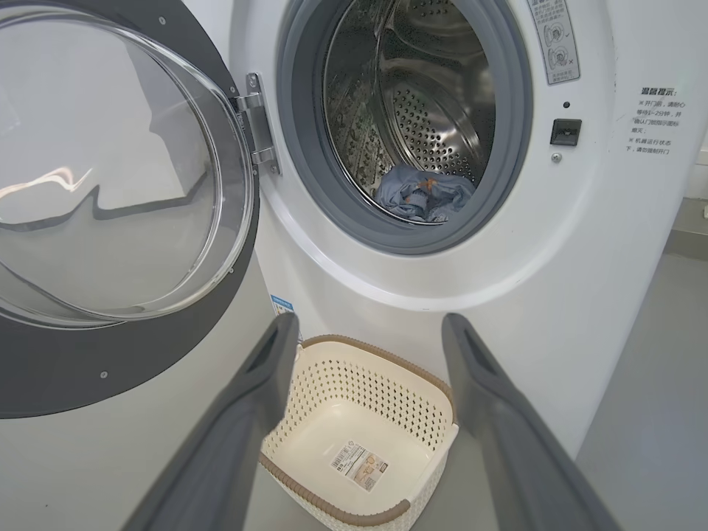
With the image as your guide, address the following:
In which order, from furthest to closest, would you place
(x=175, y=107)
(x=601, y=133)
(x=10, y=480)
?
(x=10, y=480) → (x=175, y=107) → (x=601, y=133)

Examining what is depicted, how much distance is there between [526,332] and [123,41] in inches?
20.23

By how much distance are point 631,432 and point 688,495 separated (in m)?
0.095

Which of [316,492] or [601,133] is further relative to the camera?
[316,492]

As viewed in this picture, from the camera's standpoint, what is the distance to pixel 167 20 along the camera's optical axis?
38.6cm

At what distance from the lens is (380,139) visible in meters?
0.643

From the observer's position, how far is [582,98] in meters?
0.271

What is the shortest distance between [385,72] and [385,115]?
0.231ft

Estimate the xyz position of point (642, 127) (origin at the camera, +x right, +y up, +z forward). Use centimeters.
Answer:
(20.1, 9.6, 24.5)

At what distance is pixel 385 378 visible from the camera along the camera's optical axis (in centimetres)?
55.0

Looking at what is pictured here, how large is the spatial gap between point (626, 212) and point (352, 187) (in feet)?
1.153

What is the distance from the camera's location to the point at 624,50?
0.233m

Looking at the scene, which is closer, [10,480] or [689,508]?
[689,508]

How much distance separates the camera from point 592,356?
13.72 inches

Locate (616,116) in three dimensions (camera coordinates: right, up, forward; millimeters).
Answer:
(187, 106, 251)

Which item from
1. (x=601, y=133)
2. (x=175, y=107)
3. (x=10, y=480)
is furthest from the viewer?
(x=10, y=480)

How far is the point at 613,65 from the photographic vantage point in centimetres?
24.5

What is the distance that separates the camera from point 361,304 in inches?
21.55

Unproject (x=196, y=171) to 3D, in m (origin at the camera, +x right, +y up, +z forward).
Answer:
(-0.194, 0.116, 0.444)

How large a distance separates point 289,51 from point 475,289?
0.350 metres

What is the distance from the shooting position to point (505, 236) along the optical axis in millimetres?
368

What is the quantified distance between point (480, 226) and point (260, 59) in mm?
339

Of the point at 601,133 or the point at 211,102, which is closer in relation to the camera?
the point at 601,133
